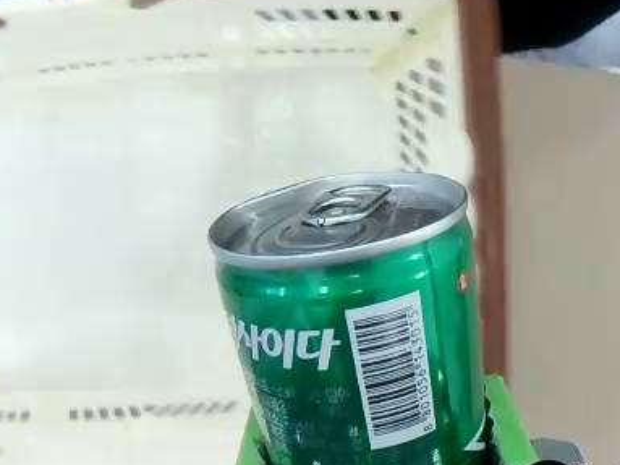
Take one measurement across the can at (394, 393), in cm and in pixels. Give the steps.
Physical span ≈ 4.8 cm
Endpoints: (255, 414), (484, 381)
Span in the image = √((484 - 255)² + (414 - 381)²) = 231 px
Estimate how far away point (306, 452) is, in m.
0.113
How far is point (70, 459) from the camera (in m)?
0.324
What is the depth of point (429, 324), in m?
0.104
